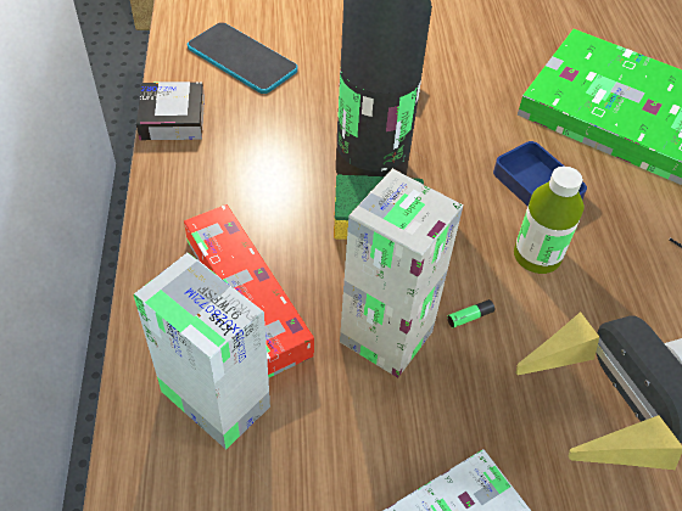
Find the distance between the spot at pixel (122, 85) and the battery at (470, 313).
[1] 2513 millimetres [2] 1468 millimetres
=> [2]
What is the depth value of the box at (206, 348)?
[1] 610 millimetres [2] 1250 millimetres
=> [1]
What distance separates the battery at (470, 313) from the camera?
[1] 1456 millimetres [2] 825 millimetres
=> [2]
I'd like the distance from the camera to the bottle at (549, 222).
[1] 139 millimetres [2] 450 millimetres [3] 250 millimetres [4] 812 millimetres
=> [4]
How much distance separates the camera from the spot at pixel (251, 344)?
[1] 1388 millimetres [2] 2957 millimetres [3] 651 millimetres [4] 6303 millimetres
=> [3]
